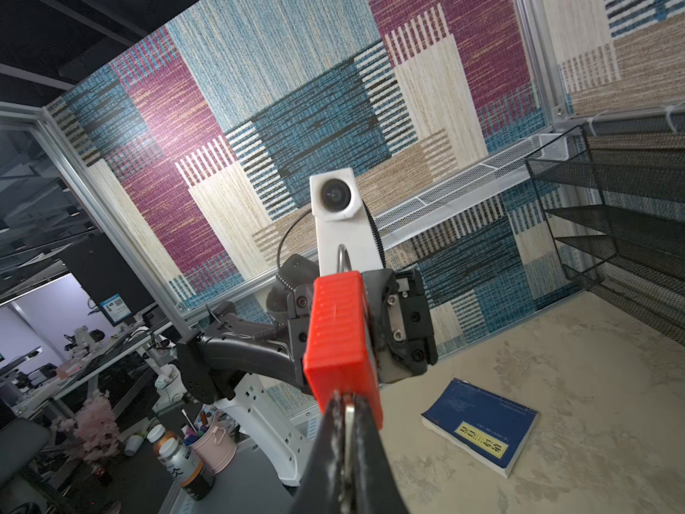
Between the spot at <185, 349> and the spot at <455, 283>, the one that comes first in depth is the spot at <185, 349>.
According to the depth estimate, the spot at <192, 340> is 41 centimeters from the camera.
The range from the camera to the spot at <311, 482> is 6 centimeters.
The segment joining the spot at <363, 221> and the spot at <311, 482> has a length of 17 centimeters.
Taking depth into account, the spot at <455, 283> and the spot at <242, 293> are 56 centimeters apart.
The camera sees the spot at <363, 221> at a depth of 21 centimeters.
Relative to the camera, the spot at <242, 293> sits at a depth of 75 centimeters.
